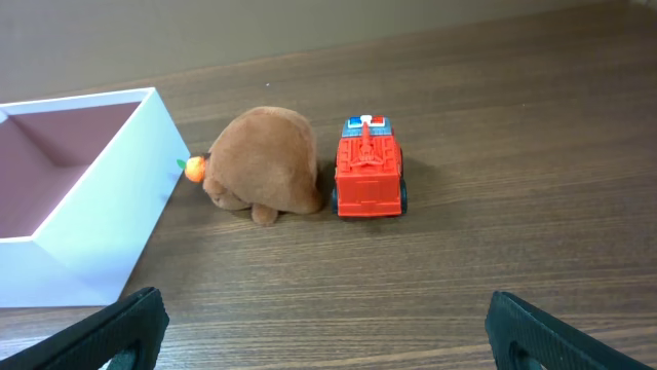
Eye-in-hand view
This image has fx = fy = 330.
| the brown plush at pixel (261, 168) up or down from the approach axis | Down |
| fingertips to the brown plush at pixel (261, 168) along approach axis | 0.178 m |
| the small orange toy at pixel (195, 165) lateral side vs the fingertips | Left |
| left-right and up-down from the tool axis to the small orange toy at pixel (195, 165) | Left by 0.123 m; down by 0.043 m |
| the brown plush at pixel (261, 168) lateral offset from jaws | Left by 0.053 m |
